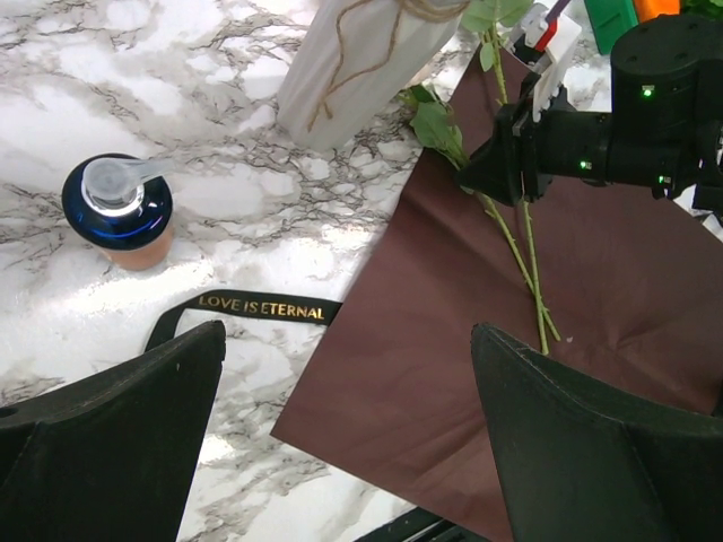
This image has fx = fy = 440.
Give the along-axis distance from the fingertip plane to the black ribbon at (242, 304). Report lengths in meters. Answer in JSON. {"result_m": 0.153}
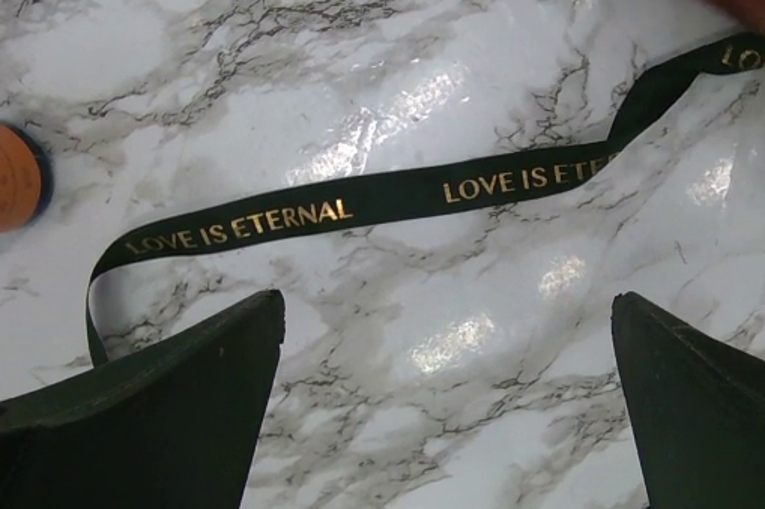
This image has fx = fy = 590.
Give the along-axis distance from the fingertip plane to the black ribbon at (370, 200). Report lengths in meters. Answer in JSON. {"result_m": 0.116}
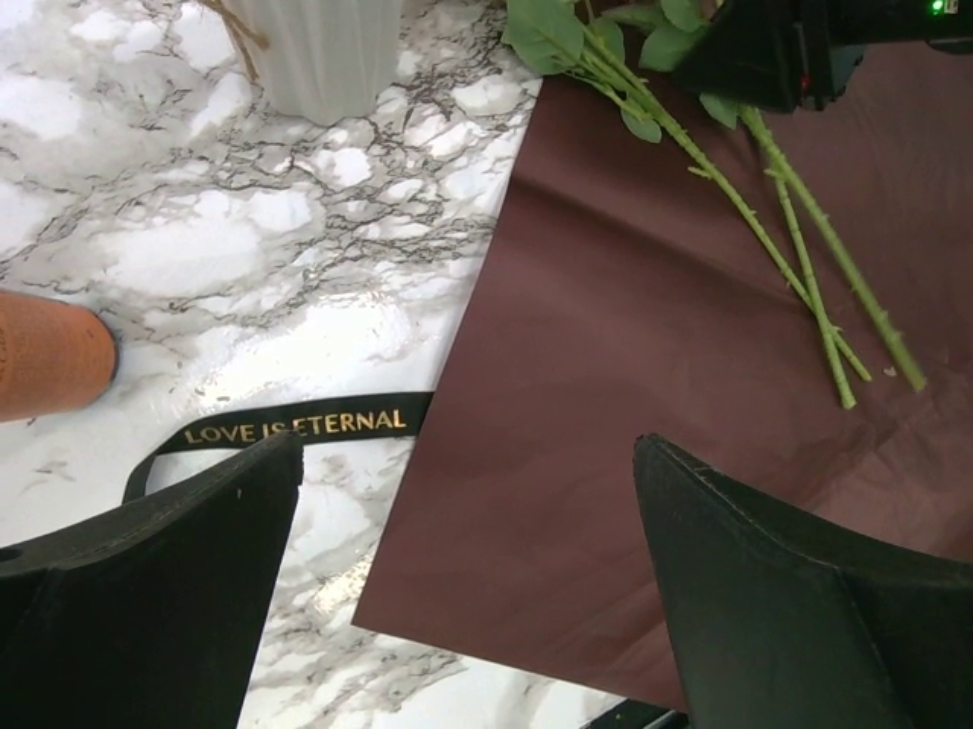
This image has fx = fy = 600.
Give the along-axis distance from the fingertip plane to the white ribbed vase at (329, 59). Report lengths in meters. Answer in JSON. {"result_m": 0.186}
